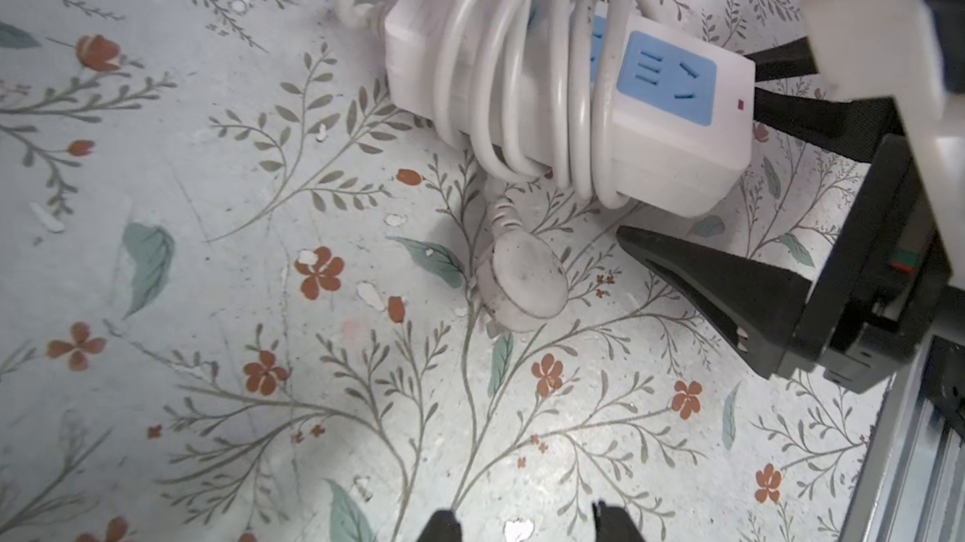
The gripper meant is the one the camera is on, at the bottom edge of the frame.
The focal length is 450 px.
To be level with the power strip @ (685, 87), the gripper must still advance 10 cm.
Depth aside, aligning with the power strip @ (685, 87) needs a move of 5 cm right and 7 cm up.
